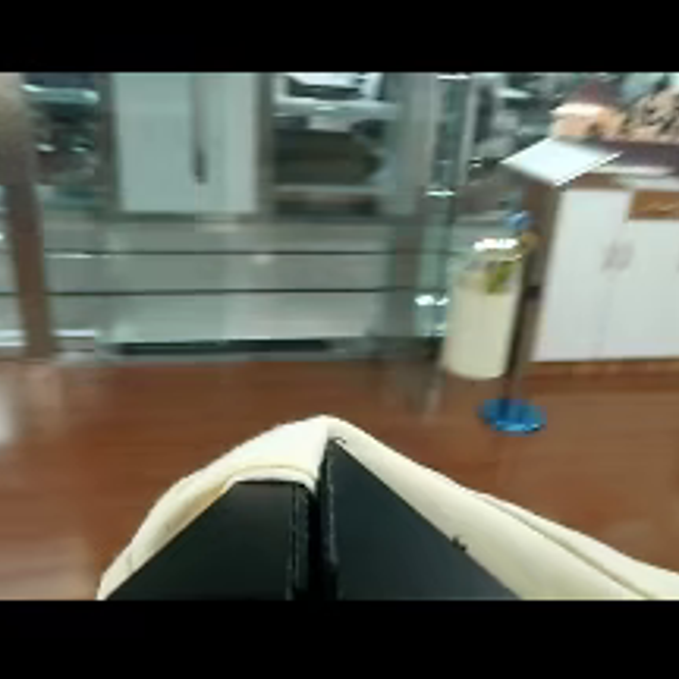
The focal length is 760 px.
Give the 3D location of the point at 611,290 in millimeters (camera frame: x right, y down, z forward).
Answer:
(1276, -229, 3579)

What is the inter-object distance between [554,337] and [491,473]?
3.728 ft

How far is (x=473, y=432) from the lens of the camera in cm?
300.5

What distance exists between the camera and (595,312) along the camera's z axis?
3616mm

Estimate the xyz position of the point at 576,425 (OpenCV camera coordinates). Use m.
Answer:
(0.972, 0.355, 3.115)

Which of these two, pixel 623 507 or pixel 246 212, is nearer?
pixel 623 507

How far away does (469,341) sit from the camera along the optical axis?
3.50m

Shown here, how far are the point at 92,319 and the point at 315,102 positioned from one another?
1.39m

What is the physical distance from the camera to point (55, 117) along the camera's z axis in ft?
9.86

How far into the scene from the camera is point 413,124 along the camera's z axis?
3.36m

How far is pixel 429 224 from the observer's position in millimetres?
3561

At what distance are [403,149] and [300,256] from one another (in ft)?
2.23

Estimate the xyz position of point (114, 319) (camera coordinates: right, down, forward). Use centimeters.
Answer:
(-103.1, -9.4, 344.6)

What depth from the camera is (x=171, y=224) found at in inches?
132.42

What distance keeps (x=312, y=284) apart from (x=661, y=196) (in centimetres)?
163.5

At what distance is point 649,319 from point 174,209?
90.85 inches

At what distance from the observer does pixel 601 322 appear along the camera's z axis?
364.8 centimetres

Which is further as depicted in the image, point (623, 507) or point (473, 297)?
point (473, 297)

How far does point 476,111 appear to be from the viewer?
128.86 inches

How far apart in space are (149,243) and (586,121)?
6.569 ft

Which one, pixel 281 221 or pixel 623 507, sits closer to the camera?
pixel 623 507
